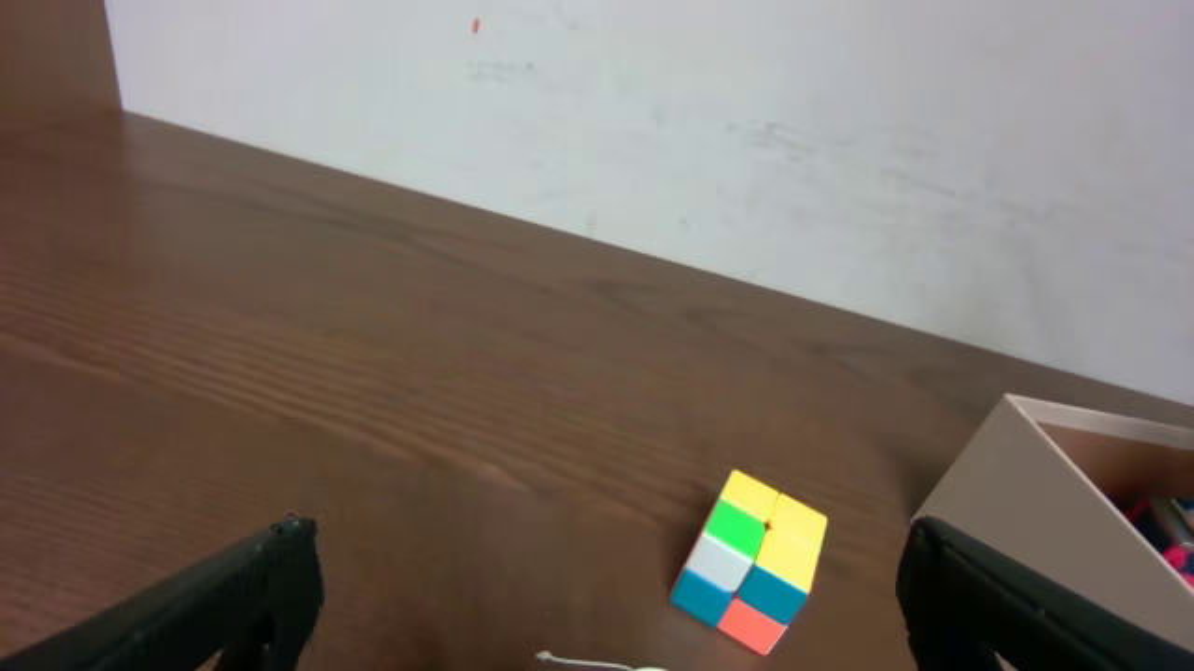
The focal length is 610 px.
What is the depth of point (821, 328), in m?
0.577
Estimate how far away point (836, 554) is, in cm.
33.7
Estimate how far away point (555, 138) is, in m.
0.580
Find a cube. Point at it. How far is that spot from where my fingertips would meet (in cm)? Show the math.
Where the fingertips would meet: at (595, 551), depth ≈ 9.5 cm
Cube: at (743, 584), depth ≈ 26.0 cm
Forward = object depth − fingertip depth = 26.0 − 9.5 = 16.5 cm
Right of the fingertips ≈ 6.2 cm
Down from the fingertips ≈ 7.3 cm
Straight-line distance = √(forward² + right² + down²) = √(16.5² + 6.2² + 7.3²) = 19.1 cm
